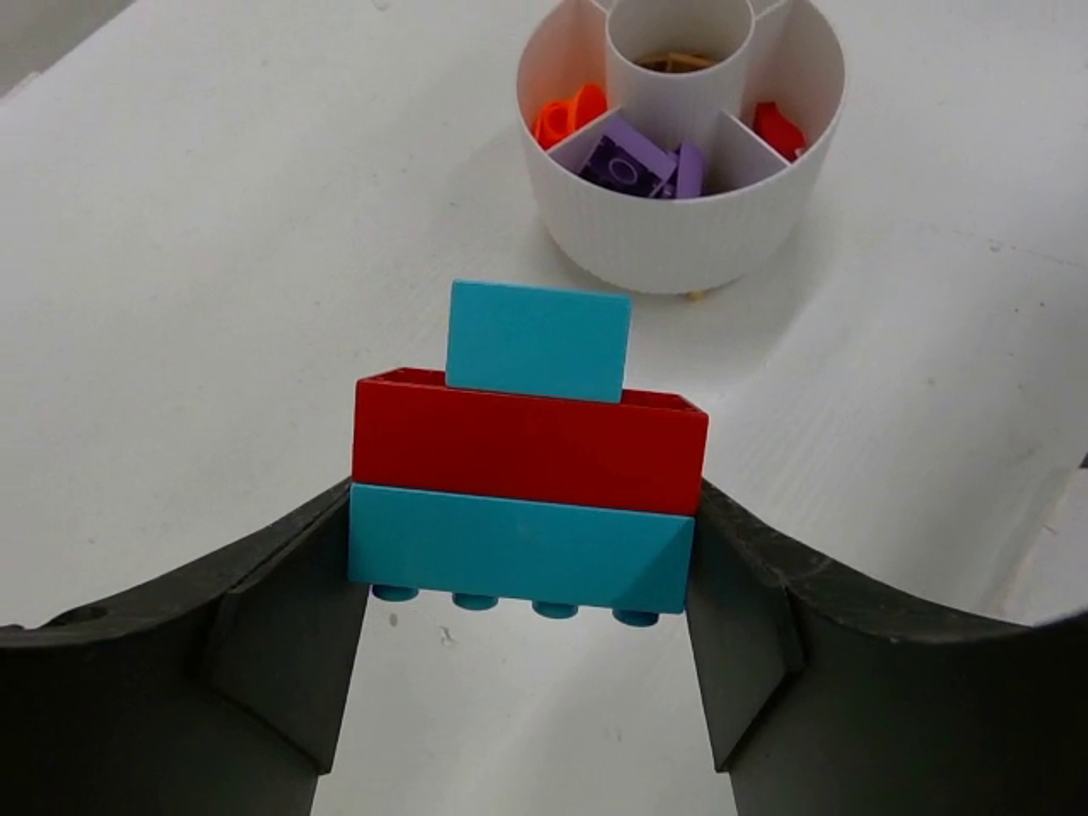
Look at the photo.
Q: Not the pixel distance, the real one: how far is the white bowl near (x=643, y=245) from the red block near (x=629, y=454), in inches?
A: About 8.0 in.
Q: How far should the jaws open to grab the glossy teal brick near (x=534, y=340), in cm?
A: About 1.9 cm.
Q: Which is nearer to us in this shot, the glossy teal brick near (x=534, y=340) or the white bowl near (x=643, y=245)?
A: The glossy teal brick.
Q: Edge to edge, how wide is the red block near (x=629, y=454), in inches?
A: About 0.7 in.
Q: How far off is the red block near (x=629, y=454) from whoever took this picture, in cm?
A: About 12.1 cm.
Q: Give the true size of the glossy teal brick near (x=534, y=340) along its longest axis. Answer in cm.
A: About 3.2 cm.
